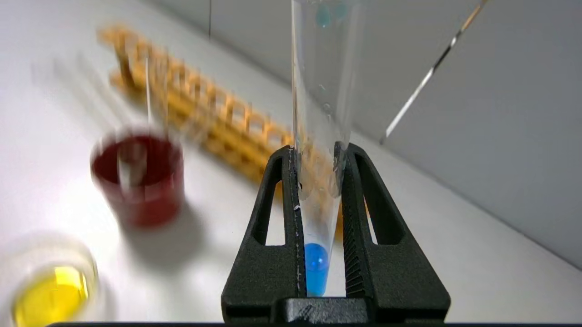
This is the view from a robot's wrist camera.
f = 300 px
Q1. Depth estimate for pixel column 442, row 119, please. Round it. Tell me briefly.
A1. Pixel column 442, row 119 sits about 44 cm away.

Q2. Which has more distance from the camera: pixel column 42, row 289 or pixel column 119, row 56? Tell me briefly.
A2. Pixel column 119, row 56 sits farther back.

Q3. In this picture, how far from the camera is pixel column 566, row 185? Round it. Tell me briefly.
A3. About 41 cm.

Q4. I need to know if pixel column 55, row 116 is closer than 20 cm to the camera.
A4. no

